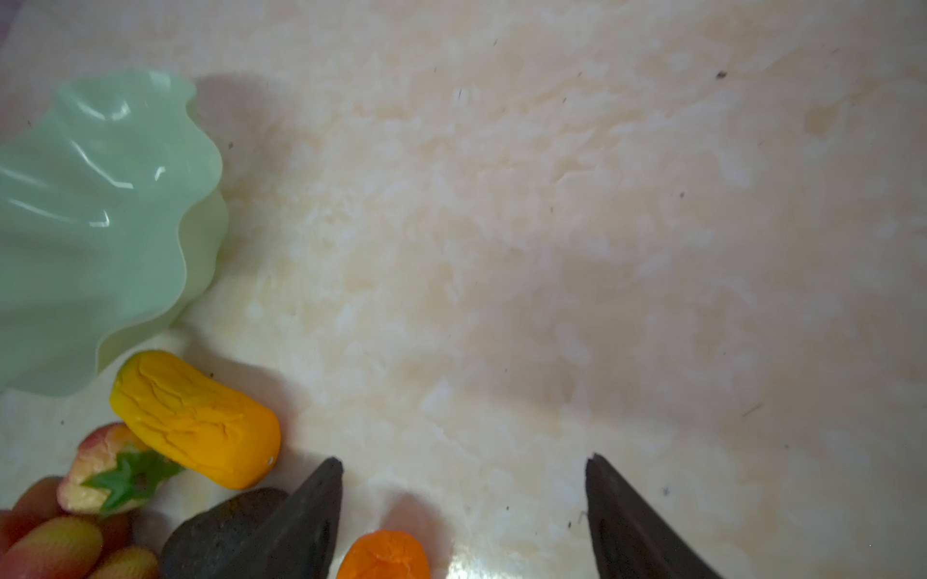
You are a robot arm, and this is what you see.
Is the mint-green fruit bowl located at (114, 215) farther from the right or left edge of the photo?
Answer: Right
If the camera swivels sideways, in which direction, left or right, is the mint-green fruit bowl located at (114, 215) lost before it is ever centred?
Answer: Right
